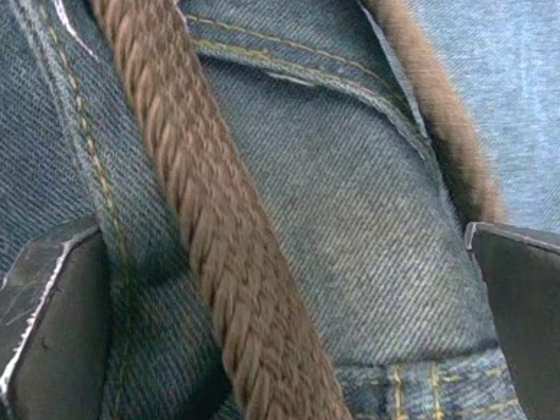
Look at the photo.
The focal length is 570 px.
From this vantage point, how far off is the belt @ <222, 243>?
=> 80 mm.
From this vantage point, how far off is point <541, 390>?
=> 85 mm.
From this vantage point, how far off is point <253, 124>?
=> 104 mm.
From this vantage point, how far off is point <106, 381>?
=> 89 mm.
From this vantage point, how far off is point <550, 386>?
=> 82 mm.
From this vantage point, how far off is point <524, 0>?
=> 156 mm.
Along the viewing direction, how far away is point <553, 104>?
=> 175 mm.
